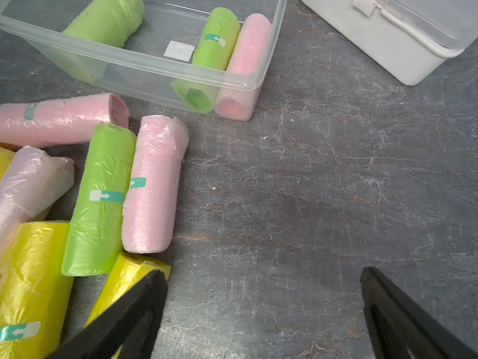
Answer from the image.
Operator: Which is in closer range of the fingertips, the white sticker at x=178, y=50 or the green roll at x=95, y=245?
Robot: green roll
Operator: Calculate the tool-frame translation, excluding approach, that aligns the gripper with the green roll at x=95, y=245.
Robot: 0.160 m left and 0.061 m down
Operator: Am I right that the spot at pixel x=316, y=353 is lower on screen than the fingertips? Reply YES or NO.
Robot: YES
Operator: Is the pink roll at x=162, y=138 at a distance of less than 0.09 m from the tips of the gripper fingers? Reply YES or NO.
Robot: NO
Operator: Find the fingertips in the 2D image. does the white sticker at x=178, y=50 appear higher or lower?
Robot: higher
